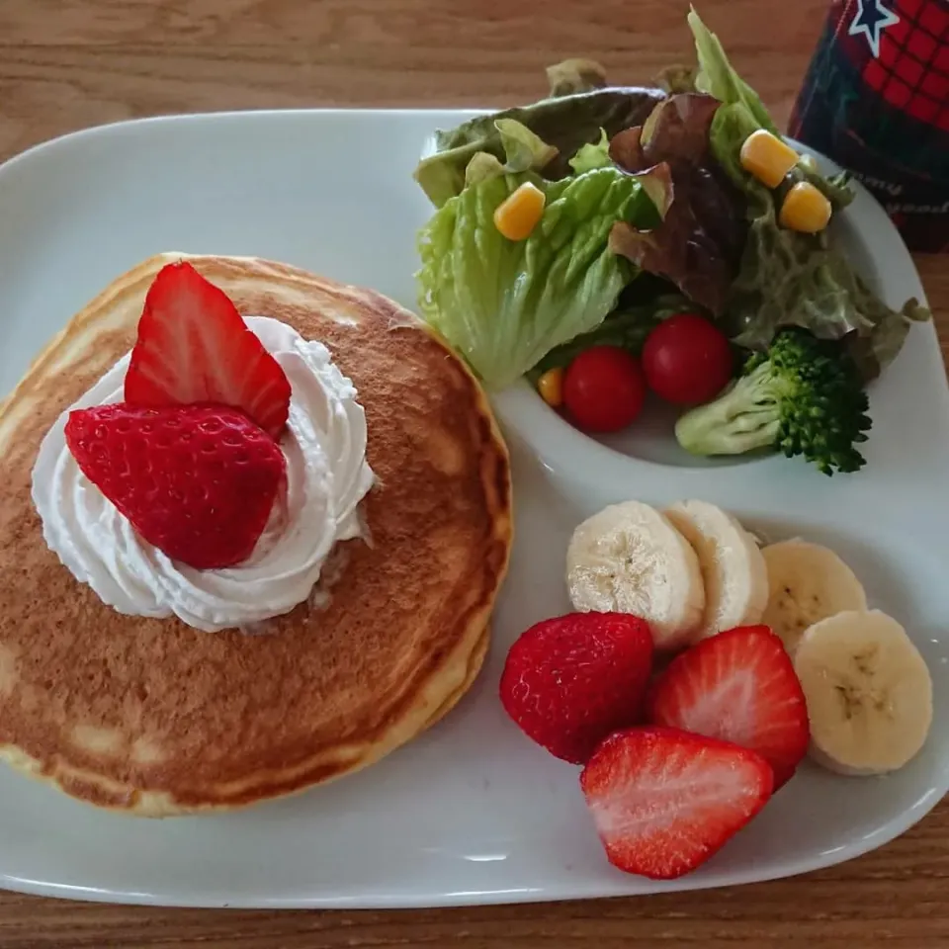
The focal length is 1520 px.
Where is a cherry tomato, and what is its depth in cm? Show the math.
Pixel: (687, 360)
Endpoints: (667, 319), (707, 401)
Span in pixels = √((707 - 667)² + (401 - 319)²) = 91 px
Actual span ≈ 1.9 cm
Depth = focal length × actual span / span in pixels = 1520 × 1.9 / 91 = 31.7 cm
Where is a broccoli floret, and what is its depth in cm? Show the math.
Pixel: (786, 406)
Endpoints: (675, 428), (865, 392)
Span in pixels = √((865 - 675)² + (428 - 392)²) = 193 px
Actual span ≈ 3.8 cm
Depth = focal length × actual span / span in pixels = 1520 × 3.8 / 193 = 29.9 cm
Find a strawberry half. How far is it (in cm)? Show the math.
Pixel: (183, 475)
Endpoints: (66, 422), (268, 515)
Span in pixels = √((268 - 66)² + (515 - 422)²) = 222 px
Actual span ≈ 3.9 cm
Depth = focal length × actual span / span in pixels = 1520 × 3.9 / 222 = 26.7 cm
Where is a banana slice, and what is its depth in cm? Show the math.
Pixel: (863, 693)
Endpoints: (847, 612), (881, 772)
Span in pixels = √((881 - 847)² + (772 - 612)²) = 164 px
Actual span ≈ 3.0 cm
Depth = focal length × actual span / span in pixels = 1520 × 3.0 / 164 = 27.8 cm
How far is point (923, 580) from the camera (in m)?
0.299
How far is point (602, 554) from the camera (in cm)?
29.8
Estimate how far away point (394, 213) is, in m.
0.339
